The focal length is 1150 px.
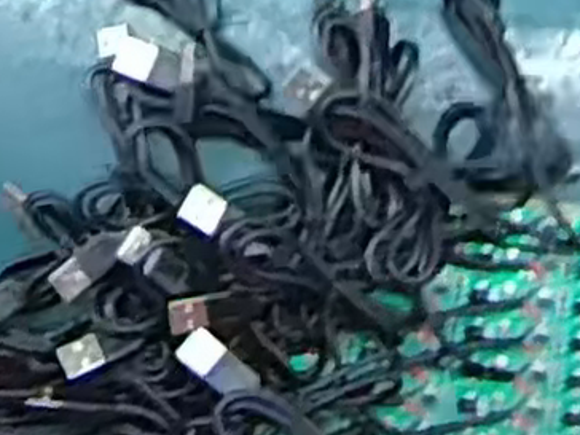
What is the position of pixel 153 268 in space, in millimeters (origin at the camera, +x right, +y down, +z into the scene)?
(-47, 17, 393)

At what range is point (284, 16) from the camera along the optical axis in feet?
1.463

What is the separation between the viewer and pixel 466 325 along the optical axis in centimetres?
43.0

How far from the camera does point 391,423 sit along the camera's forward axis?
1.406 ft

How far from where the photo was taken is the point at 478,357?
1.408 ft

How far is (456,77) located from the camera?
440mm

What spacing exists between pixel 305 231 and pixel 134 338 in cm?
7.2

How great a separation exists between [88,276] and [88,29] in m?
0.100

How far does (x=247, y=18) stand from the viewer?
1.463ft

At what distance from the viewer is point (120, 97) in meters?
0.427

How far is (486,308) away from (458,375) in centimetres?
2.7

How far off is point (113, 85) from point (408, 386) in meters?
0.157

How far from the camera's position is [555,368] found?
1.405 ft

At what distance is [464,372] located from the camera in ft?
1.408

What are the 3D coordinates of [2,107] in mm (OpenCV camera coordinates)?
(-115, -44, 452)

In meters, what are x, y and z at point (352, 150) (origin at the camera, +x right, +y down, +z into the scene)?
(0.022, -0.024, 0.408)
